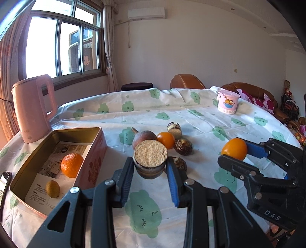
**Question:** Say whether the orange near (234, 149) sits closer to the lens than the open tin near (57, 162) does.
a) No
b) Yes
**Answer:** b

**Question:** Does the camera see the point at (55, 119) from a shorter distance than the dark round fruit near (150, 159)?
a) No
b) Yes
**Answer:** a

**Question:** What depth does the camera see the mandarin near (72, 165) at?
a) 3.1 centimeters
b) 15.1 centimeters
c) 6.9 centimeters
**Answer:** b

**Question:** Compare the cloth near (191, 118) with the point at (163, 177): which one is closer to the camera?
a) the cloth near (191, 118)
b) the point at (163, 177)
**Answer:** b

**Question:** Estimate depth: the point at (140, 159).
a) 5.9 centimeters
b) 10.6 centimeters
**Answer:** b

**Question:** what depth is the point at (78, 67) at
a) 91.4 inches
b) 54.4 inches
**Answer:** b

